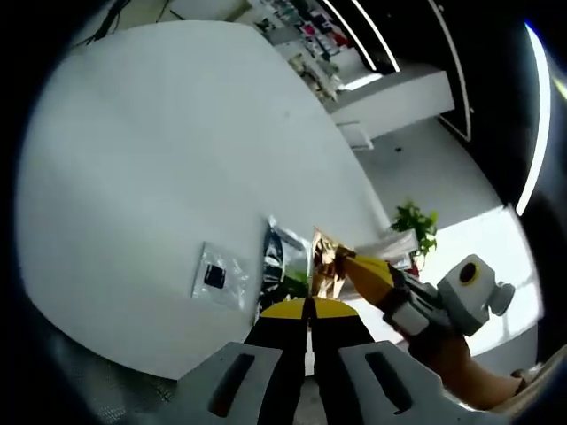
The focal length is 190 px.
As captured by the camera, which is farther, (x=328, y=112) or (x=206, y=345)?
(x=328, y=112)

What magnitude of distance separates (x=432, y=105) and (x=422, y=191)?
1357 mm

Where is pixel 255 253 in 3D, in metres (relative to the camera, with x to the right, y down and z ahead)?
(-0.060, 0.046, 0.237)

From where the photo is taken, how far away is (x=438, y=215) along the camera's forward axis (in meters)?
2.042

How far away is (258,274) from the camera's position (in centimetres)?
22.8

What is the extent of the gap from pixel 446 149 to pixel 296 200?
3214mm

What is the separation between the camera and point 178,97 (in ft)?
0.603

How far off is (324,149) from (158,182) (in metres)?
0.597

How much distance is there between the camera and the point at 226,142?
25.0 centimetres

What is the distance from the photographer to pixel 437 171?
7.357 ft

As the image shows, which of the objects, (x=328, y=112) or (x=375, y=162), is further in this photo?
(x=375, y=162)

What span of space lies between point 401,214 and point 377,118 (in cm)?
202.2

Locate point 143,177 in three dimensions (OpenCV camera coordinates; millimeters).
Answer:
(-157, -41, 135)

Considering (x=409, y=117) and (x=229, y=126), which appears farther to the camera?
(x=409, y=117)

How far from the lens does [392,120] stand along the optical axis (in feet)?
7.471

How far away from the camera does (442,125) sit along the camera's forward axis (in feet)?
7.807

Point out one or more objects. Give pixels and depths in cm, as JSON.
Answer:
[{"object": "green plant", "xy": [416, 223], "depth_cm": 93.4}, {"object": "black square", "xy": [216, 276], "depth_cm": 17.8}, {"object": "gold packet", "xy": [326, 266], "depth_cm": 14.3}, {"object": "silver packet", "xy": [282, 258], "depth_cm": 27.0}]

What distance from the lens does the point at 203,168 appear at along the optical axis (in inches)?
8.03
